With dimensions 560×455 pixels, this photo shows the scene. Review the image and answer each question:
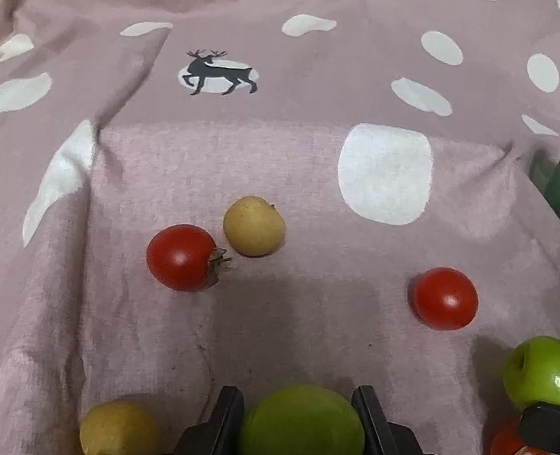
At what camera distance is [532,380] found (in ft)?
0.30

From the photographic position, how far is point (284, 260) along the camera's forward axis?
0.549 ft

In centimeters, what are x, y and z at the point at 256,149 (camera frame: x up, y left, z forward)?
(4.2, 1.2, 18.7)

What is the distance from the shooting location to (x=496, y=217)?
203 mm

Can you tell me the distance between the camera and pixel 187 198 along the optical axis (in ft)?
0.57

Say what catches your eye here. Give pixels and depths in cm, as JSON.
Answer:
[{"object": "pink spotted cloth", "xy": [246, 149], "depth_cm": 18.6}, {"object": "round green fruit", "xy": [301, 438], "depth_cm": 7.8}]

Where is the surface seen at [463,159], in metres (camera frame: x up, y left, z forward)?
(0.052, -0.123, 0.222)

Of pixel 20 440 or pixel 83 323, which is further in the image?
pixel 83 323

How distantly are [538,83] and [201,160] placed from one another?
57.7 centimetres

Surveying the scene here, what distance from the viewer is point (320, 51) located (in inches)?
14.14

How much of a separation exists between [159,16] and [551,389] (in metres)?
0.53

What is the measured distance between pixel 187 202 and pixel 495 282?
0.558 feet

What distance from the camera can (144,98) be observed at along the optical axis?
23.8 centimetres

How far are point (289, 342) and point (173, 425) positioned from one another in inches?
2.23

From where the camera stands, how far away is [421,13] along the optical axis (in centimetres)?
44.6

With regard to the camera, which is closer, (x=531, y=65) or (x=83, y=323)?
(x=83, y=323)

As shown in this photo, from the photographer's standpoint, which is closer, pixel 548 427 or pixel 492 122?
pixel 548 427

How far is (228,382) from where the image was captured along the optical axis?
124 mm
